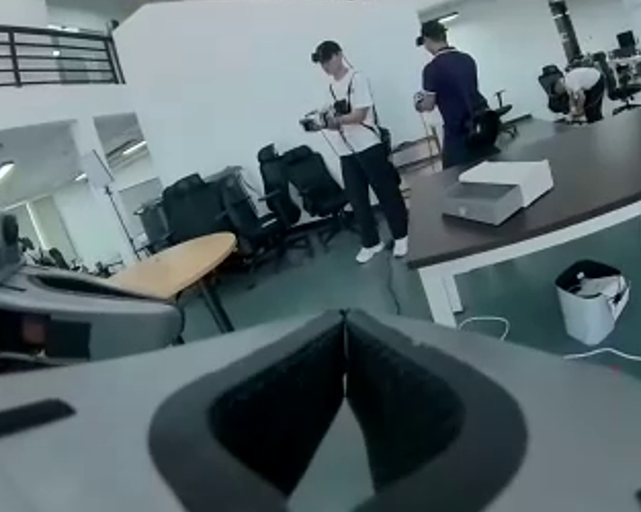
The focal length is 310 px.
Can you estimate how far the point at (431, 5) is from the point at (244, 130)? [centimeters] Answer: 337.4 centimeters.
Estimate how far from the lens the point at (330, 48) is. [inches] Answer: 73.8 inches.
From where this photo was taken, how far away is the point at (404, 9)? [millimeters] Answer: 2524 millimeters.
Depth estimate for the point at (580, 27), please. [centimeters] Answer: 401.2 centimeters.
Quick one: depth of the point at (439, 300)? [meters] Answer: 0.805 meters.
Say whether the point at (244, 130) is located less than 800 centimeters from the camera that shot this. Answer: Yes.
